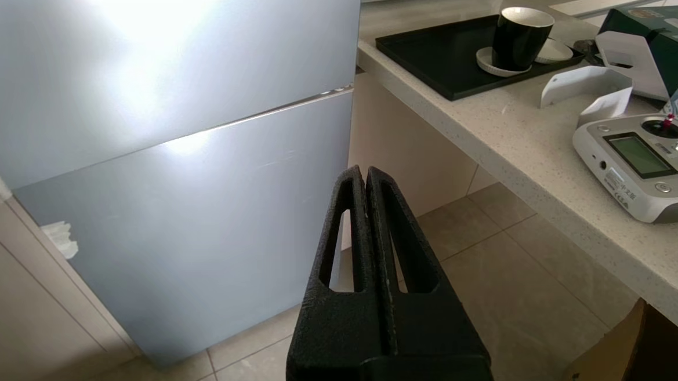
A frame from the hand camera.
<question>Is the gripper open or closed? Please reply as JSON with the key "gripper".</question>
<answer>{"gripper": "closed"}</answer>
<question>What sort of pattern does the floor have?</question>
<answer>Large tiles with grout lines</answer>
<question>dist the tiled floor seen at x=510, y=282 to the surface at x=117, y=65 in centimeters?</question>
<answer>~136.2 centimetres</answer>
<question>From the camera's viewpoint, is the grey remote controller seen at x=638, y=166 closer in than the black tray seen at x=441, y=62? Answer yes or no.</question>
<answer>yes</answer>
<question>Find the distance between the surface at x=601, y=353 and the camera. In centimeters, please.</question>
<answer>~99.2 centimetres</answer>
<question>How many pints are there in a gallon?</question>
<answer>Eight pints</answer>
<question>From the black cup seen at x=519, y=36, how far is the grey remote controller seen at x=638, y=166 in centimeters?</question>
<answer>~29.8 centimetres</answer>
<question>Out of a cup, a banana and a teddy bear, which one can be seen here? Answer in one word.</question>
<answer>Cup</answer>
